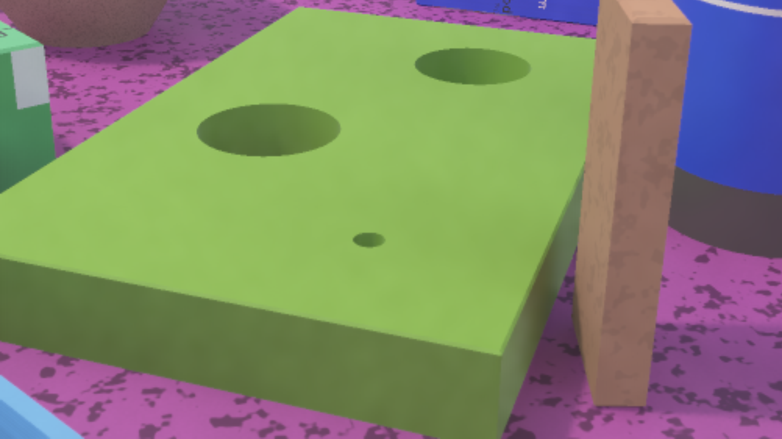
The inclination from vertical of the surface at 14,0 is 31 deg.
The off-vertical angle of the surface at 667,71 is 0 deg.
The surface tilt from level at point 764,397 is 0 deg.
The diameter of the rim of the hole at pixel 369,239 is 0.6 centimetres.
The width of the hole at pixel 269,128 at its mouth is 3.3 centimetres.
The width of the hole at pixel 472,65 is 3.1 centimetres.
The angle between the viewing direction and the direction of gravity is 64 deg.
